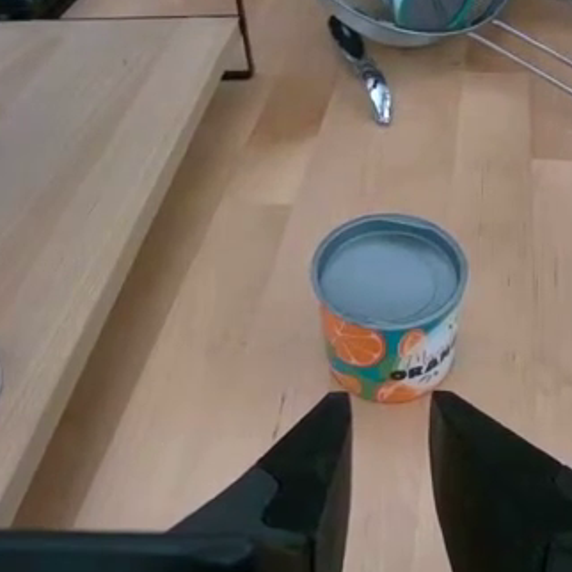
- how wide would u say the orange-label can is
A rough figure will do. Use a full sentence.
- The breadth of the orange-label can is about 6 centimetres.
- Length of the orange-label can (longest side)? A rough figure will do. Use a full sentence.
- The length of the orange-label can is about 8 centimetres.
